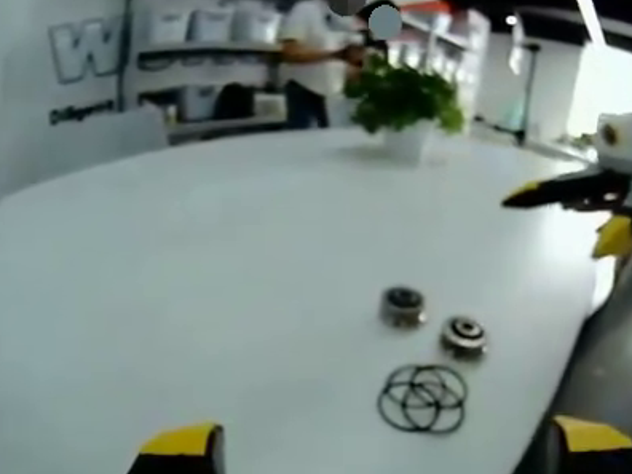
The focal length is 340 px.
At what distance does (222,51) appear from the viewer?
2.11 metres

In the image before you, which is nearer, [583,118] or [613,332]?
[613,332]

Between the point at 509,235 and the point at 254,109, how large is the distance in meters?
2.38

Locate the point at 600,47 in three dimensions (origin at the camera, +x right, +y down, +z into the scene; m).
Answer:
(3.866, -2.980, 3.050)

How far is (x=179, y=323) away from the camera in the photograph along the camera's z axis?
28.2cm

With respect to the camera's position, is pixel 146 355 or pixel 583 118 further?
pixel 583 118

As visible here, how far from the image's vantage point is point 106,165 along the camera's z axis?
0.90 meters

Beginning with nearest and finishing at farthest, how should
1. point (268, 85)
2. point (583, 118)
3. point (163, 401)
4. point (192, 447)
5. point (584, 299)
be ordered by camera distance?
point (192, 447) → point (163, 401) → point (584, 299) → point (268, 85) → point (583, 118)

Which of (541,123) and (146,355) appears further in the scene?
(541,123)

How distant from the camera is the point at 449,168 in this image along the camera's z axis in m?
0.91

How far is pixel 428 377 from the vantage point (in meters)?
0.23

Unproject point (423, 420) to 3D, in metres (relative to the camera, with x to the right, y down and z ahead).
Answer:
(0.068, 0.121, 0.193)

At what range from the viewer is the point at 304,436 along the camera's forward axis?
185 millimetres

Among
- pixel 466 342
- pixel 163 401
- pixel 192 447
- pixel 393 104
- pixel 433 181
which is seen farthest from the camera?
pixel 393 104

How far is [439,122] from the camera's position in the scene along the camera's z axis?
2.890 ft

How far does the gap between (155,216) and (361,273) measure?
353mm

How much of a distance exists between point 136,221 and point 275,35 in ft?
7.04

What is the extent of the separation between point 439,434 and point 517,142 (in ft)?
7.22

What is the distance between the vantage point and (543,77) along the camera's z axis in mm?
3920

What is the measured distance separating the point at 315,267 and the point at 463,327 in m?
0.18

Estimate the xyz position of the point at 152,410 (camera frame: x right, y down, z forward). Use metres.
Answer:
(-0.120, 0.114, 0.195)

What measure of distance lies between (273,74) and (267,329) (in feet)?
9.86

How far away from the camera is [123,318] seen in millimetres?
283
